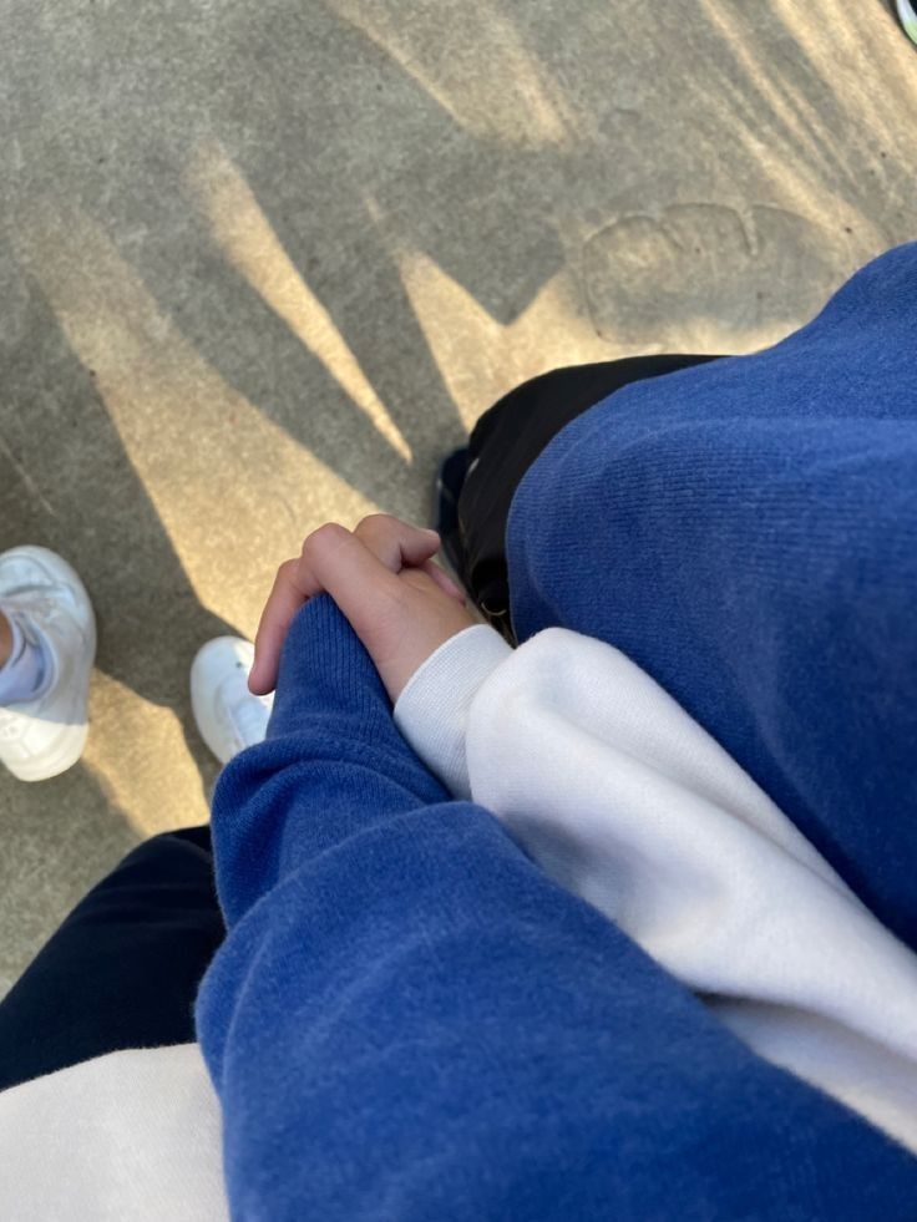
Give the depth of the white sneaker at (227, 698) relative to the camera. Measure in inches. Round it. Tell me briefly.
Roughly 41 inches from the viewpoint.
